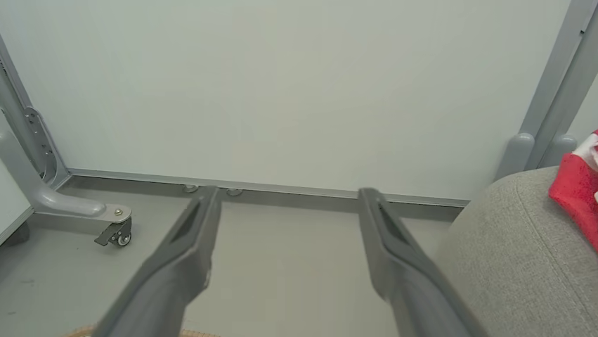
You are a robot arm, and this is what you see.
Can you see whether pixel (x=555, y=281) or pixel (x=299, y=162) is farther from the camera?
Pixel (x=299, y=162).

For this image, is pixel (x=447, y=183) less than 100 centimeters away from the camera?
Yes.

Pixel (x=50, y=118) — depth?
Around 70.4 centimeters.

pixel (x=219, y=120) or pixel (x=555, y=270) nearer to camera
Pixel (x=555, y=270).

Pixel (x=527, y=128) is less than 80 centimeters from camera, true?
Yes.

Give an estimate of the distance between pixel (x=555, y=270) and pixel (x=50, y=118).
Around 87.3 centimeters.

